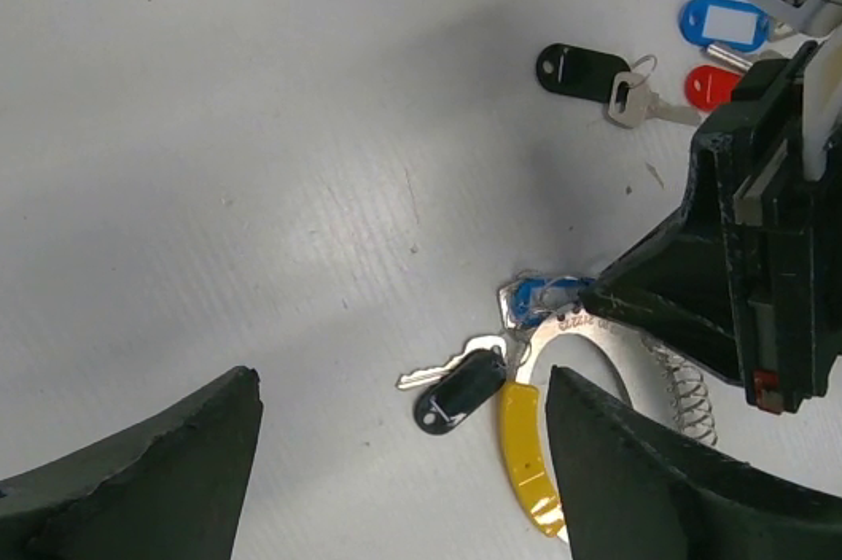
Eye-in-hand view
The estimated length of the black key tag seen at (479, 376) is 5 cm.
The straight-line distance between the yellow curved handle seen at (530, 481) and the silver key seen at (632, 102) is 19 cm.
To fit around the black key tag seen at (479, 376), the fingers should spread 2 cm.
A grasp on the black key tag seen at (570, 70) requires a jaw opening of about 2 cm.
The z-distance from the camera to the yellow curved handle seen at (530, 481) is 30 cm.
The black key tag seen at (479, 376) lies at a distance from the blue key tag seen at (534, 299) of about 4 cm.
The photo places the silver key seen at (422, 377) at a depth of 28 cm.
